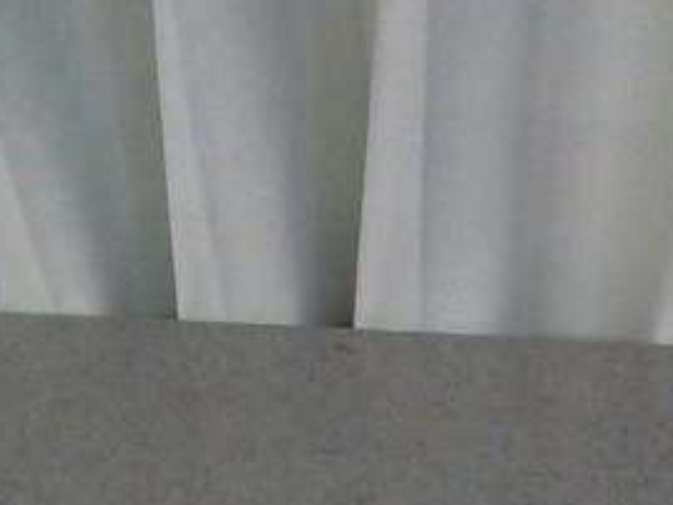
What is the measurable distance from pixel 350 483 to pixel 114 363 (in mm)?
199

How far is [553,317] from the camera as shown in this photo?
0.669 metres

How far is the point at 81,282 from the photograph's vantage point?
2.323 feet

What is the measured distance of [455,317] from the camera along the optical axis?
665mm

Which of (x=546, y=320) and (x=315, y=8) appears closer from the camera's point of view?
(x=315, y=8)

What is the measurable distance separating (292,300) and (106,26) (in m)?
0.202

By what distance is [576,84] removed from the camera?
0.592 metres

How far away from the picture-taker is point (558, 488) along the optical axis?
0.518 meters

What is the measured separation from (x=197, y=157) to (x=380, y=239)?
121 millimetres

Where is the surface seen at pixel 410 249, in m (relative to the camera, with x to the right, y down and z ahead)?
(0.048, -0.001, 0.639)

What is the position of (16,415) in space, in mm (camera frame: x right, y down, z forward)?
(-185, 97, 612)

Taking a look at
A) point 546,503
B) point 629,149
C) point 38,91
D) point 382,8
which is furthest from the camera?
point 38,91

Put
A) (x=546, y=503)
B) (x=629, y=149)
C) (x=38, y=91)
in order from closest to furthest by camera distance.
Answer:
(x=546, y=503) → (x=629, y=149) → (x=38, y=91)

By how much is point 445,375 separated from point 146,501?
0.199 m

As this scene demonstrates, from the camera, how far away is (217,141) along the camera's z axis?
628mm

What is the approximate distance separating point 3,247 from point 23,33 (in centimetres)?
14.6

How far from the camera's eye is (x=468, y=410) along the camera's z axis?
0.590 metres

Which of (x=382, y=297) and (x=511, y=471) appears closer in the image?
(x=511, y=471)

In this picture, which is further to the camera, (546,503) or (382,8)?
(382,8)

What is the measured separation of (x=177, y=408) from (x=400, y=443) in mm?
138

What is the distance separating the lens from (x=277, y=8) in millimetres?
595

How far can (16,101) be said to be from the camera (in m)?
0.638

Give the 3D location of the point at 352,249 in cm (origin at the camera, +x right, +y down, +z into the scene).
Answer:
(1.2, -0.1, 68.4)
